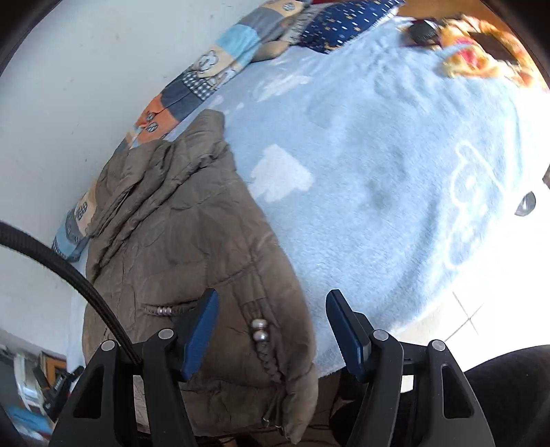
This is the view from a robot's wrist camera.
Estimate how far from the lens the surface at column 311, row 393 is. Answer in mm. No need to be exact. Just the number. 131
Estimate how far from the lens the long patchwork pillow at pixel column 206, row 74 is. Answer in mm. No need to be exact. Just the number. 570
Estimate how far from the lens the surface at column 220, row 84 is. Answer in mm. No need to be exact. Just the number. 637
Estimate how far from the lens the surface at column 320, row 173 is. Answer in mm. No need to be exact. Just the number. 215
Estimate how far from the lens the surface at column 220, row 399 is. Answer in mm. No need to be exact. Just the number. 168
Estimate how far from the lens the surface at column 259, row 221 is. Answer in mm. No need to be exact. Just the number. 204
